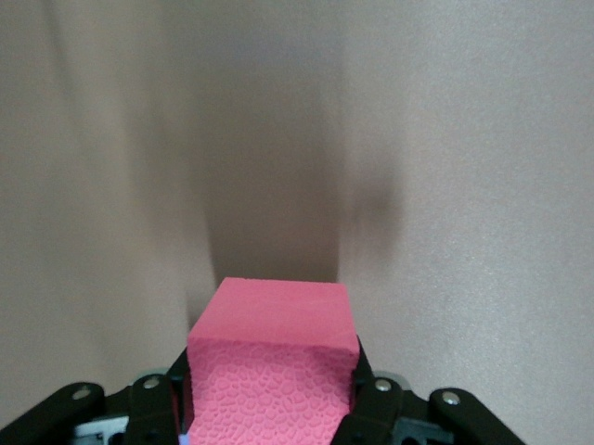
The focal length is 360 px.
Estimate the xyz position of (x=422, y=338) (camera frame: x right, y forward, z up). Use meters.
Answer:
(0.065, 0.189, -0.059)

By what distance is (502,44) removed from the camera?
15.4 centimetres

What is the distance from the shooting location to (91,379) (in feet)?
0.805

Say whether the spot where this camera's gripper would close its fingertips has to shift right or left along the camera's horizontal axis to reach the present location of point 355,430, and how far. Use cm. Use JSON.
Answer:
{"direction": "right", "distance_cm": 2.4}

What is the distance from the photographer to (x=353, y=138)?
17.6cm

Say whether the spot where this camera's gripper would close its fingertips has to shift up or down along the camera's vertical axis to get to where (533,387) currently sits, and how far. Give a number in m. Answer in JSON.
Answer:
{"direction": "down", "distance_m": 0.020}

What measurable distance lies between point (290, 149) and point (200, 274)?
8.9cm

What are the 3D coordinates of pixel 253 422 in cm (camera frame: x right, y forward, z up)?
(-1.6, 12.4, -6.8)

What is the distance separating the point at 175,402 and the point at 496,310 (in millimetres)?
153

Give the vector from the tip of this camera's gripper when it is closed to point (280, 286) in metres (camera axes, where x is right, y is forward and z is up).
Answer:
(0.001, 0.004, 0.034)

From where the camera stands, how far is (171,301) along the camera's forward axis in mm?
218

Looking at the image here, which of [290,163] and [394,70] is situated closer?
[394,70]

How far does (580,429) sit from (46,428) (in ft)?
0.759

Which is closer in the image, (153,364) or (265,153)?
(265,153)

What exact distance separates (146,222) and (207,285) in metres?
0.052

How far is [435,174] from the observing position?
0.171 metres

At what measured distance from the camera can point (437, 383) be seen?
0.193 meters

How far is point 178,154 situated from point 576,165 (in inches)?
7.62

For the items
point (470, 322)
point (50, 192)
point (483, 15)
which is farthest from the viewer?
point (50, 192)

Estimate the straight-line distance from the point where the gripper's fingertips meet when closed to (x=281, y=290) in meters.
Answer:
0.033

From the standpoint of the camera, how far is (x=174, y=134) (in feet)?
0.641

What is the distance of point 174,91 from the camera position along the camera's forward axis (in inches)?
7.48

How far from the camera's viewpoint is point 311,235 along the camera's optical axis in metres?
0.191

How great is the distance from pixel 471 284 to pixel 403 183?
0.200ft

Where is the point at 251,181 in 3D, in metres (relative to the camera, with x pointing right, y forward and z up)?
(-0.025, 0.191, 0.024)

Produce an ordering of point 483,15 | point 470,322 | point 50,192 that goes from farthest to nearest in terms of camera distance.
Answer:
1. point 50,192
2. point 470,322
3. point 483,15
